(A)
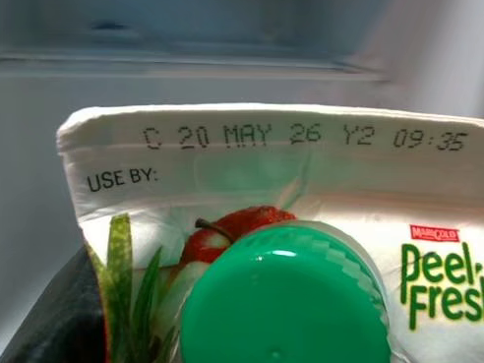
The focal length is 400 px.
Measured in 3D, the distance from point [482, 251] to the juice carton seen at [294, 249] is 3.2 centimetres.
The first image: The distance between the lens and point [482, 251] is 6.4 centimetres.
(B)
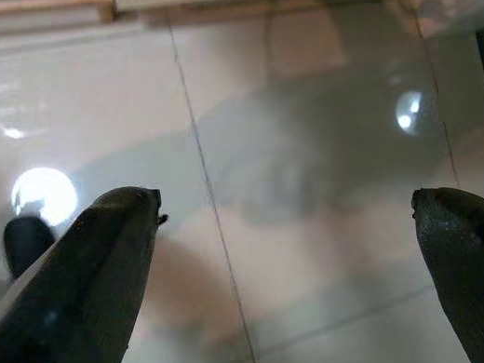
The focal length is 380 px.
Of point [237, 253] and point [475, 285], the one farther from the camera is point [237, 253].
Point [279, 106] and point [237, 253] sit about 28.9 centimetres from each other.
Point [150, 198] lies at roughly 9.2 centimetres from the camera.
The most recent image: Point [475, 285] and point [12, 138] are 66.2 centimetres apart.
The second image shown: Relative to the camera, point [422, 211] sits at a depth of 9.4 centimetres.
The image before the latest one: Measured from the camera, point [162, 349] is 6.9 centimetres away.
